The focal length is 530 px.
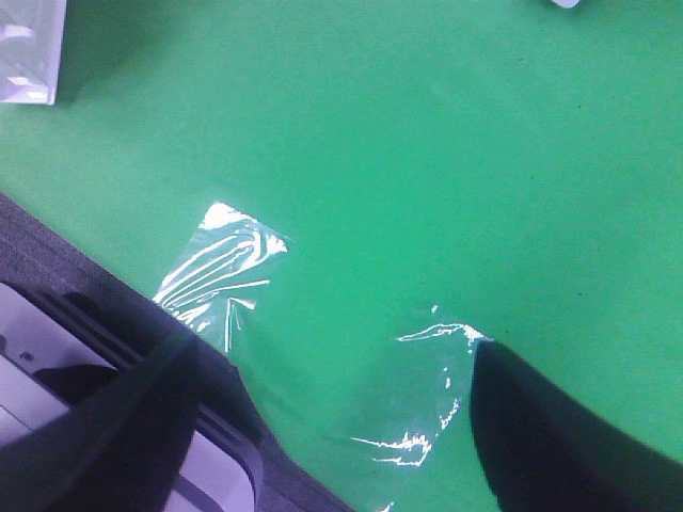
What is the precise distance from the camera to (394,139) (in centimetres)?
35.9

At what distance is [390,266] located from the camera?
34.6 cm

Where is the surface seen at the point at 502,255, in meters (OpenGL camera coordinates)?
(0.104, -0.013, -0.347)

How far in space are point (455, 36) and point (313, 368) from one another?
0.797 ft

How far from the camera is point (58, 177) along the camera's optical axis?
354mm

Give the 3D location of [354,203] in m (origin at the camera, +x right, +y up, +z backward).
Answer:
(0.009, 0.022, -0.352)

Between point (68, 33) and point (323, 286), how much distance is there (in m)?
0.246

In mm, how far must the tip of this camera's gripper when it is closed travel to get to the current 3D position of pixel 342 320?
222

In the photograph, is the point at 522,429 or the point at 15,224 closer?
the point at 522,429

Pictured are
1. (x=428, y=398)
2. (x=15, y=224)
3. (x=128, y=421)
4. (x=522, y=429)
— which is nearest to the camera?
(x=128, y=421)

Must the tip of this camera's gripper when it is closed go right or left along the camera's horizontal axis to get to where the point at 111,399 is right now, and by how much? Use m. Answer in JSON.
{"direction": "left", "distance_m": 0.038}

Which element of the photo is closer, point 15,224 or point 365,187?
point 365,187

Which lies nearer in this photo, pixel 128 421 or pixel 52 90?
pixel 128 421

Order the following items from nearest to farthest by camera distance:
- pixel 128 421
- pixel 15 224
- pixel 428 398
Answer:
pixel 128 421
pixel 428 398
pixel 15 224

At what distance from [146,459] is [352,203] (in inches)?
10.76

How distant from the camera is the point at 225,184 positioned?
353 millimetres

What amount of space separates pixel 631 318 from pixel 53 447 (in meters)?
0.351

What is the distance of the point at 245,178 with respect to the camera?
1.160 ft

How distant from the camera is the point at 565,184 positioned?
1.166 feet

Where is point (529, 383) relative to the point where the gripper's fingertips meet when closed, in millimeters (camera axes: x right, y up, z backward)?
(34, 4, 22)

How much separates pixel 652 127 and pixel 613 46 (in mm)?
62

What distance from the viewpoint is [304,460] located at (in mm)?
328

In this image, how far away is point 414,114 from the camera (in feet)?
1.184

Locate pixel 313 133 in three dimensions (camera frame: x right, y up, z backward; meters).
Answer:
(-0.019, 0.069, -0.358)

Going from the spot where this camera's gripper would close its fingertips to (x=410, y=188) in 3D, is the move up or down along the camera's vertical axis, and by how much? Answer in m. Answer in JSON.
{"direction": "up", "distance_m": 0.063}

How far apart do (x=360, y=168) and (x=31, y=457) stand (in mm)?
298

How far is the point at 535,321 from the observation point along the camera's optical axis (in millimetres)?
341
